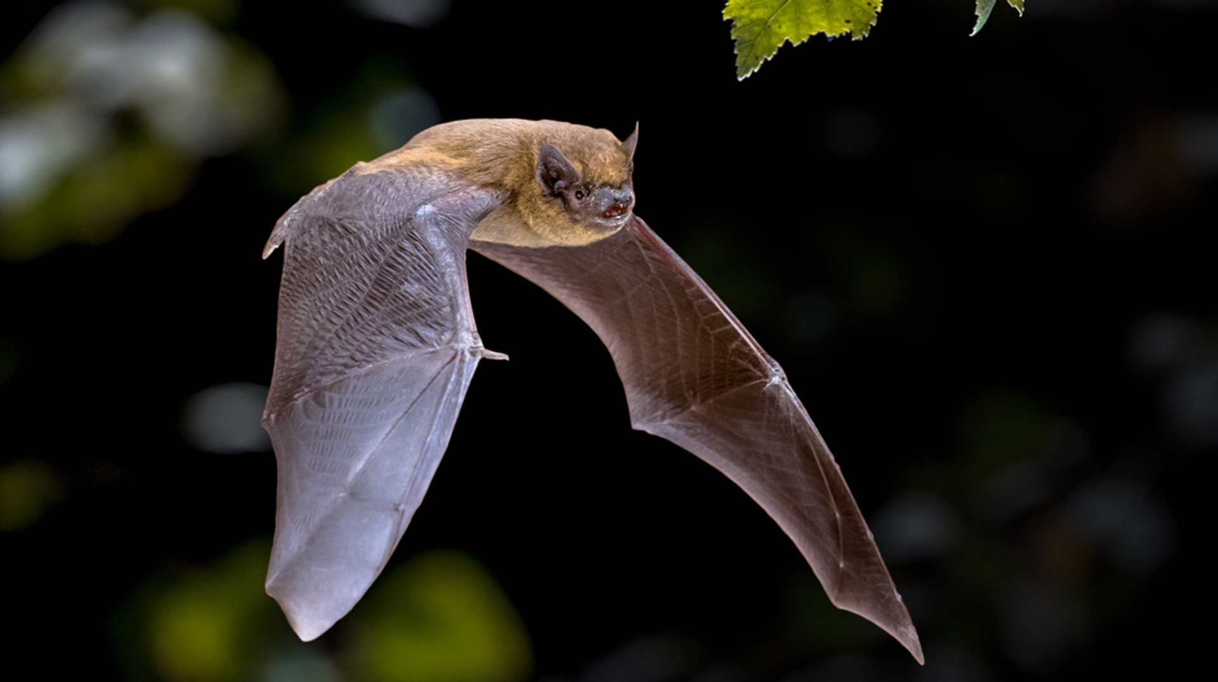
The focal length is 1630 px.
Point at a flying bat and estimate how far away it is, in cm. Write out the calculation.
Position in the image: (429, 353)
Endpoints: (283, 304), (823, 441)
Size in pixels = √((823 - 283)² + (441 - 304)²) = 557 px
Real size ≈ 9.0 cm
Distance from the camera = focal length · real size / size in pixels = 1630 · 9.0 / 557 = 26.3 cm
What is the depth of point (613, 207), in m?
0.26
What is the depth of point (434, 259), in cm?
25.3
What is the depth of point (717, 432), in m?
0.32
